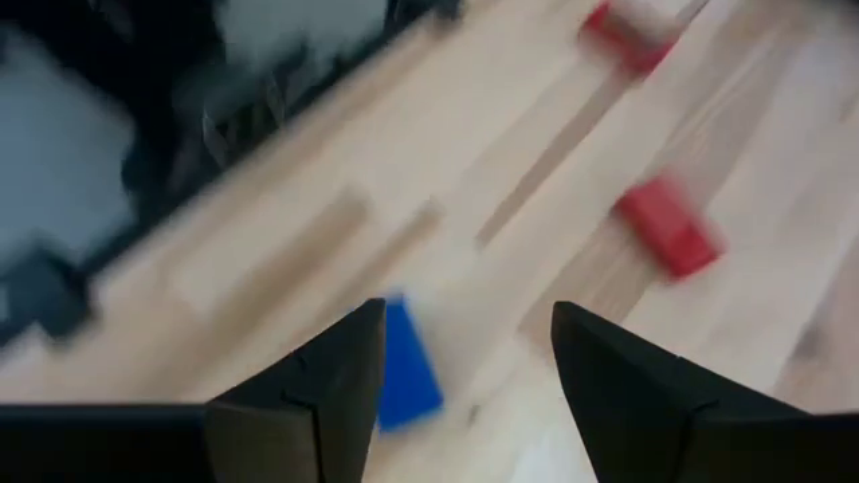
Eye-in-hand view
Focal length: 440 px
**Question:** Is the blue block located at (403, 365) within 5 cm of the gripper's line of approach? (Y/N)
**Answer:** N

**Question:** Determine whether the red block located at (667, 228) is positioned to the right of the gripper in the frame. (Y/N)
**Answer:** Y

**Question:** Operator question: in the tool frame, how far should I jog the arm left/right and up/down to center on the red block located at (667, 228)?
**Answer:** right 138 mm, then down 31 mm

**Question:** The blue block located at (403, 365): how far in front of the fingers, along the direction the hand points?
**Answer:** around 94 mm

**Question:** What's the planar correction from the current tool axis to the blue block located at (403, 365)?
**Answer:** left 25 mm, then down 84 mm

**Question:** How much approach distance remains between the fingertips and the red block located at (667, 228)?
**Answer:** around 161 mm

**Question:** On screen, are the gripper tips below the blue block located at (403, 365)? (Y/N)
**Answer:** N

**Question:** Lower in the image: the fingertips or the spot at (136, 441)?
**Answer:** the spot at (136, 441)

